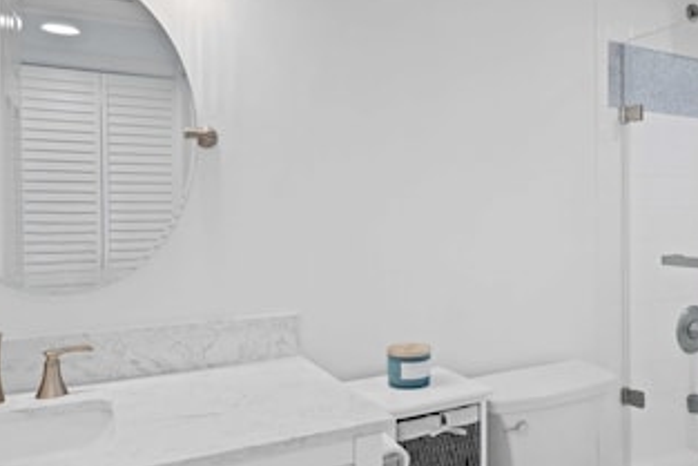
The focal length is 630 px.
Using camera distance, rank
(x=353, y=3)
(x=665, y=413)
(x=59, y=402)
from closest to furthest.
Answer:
(x=59, y=402) < (x=353, y=3) < (x=665, y=413)

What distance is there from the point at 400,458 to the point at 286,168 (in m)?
0.79

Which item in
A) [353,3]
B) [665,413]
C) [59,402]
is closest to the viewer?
[59,402]

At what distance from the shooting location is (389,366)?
5.47 feet

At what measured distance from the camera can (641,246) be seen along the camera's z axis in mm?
2106

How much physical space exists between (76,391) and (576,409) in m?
1.26

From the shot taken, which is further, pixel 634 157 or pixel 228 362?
pixel 634 157

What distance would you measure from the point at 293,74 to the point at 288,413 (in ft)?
2.88

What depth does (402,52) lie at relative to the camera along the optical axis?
182 cm

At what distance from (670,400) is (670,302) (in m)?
0.35

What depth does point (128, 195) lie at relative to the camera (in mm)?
1580

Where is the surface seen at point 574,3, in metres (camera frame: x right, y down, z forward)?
(0.78, -0.80, 2.04)

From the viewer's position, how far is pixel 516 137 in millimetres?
1977

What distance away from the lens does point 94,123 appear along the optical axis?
61.6 inches

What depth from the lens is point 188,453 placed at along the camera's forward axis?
43.3 inches

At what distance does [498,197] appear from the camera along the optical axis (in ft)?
6.42

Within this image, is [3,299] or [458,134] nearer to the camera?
[3,299]

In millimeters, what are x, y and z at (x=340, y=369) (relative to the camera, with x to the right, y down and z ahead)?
(-8, 369, 1773)

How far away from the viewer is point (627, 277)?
2.14 metres

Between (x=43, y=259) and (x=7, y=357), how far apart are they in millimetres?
210

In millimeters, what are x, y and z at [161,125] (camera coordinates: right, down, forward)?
(-421, -256, 1596)

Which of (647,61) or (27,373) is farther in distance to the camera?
(647,61)

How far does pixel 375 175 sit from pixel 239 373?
632 millimetres
